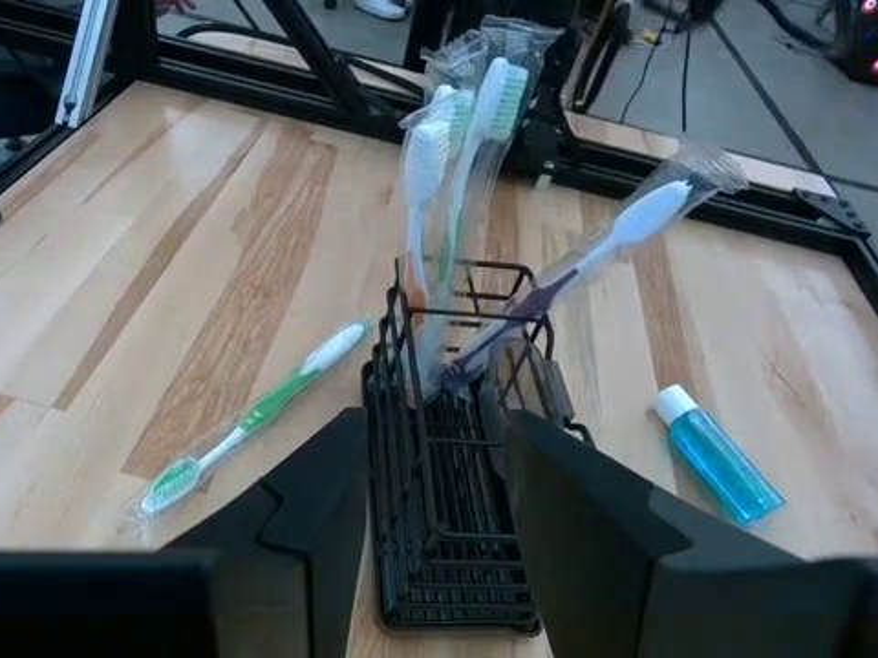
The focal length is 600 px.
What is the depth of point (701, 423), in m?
0.37
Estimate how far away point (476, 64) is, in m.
0.26
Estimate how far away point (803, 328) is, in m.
0.49
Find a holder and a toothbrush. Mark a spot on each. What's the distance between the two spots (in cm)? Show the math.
Holder: at (450, 576), depth ≈ 28.3 cm
Toothbrush: at (180, 477), depth ≈ 30.6 cm
Offset in the image plane ≈ 14.3 cm
Depth offset = 30.6 − 28.3 = 2.3 cm
Total distance = √(offset in the image plane² + depth offset²) = √(14.3² + 2.3²) = 14.5 cm
